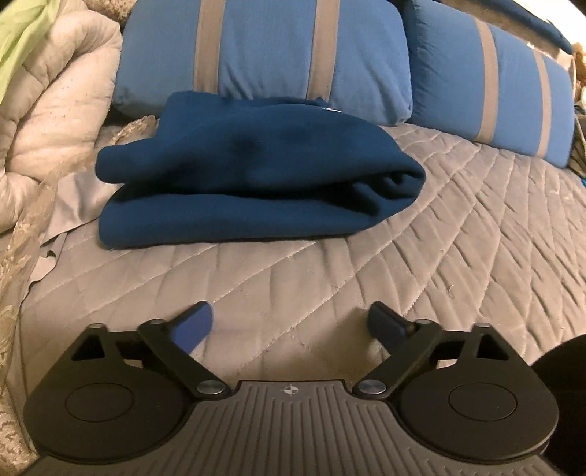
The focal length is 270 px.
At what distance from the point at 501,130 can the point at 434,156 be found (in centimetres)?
30.0

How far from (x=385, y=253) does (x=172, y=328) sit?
0.147 meters

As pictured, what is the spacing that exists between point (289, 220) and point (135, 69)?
41.3cm

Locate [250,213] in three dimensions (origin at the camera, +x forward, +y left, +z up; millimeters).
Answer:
(182, 28, 20)

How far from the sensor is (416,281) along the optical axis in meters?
0.163

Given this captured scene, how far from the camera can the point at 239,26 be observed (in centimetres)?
33.8

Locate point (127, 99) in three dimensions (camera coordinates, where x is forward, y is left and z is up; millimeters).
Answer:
(359, 286, 251)

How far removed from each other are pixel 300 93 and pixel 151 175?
0.348 meters

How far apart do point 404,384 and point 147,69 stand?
1.676ft

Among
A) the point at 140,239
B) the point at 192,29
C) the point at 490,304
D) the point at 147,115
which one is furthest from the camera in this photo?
the point at 147,115

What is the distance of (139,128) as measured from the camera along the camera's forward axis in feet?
1.178

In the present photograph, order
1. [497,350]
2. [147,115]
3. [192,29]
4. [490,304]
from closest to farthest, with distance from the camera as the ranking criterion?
1. [497,350]
2. [490,304]
3. [192,29]
4. [147,115]

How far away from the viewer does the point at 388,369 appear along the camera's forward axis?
6.5cm

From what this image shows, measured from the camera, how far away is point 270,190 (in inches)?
7.36

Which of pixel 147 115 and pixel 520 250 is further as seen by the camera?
pixel 147 115

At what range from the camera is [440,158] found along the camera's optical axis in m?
0.334

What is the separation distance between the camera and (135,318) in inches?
5.29

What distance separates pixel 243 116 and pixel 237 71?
0.285 metres

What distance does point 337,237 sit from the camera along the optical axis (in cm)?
19.8

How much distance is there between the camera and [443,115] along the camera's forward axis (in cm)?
43.7

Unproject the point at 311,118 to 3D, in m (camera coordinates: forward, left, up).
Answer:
(0.184, -0.015, 0.091)

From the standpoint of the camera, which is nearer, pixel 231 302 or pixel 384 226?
pixel 231 302

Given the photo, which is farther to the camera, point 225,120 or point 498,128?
point 498,128
